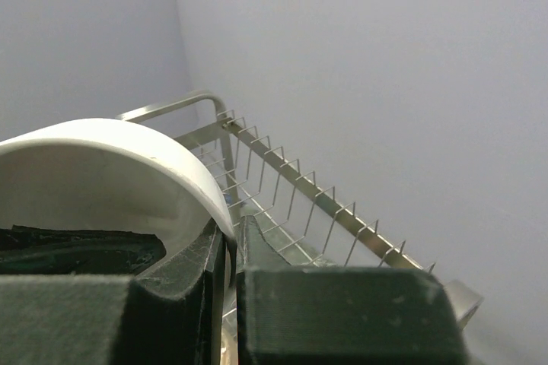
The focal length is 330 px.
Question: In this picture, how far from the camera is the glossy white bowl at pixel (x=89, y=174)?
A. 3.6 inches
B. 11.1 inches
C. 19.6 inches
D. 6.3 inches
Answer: D

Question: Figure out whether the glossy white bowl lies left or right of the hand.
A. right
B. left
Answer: B

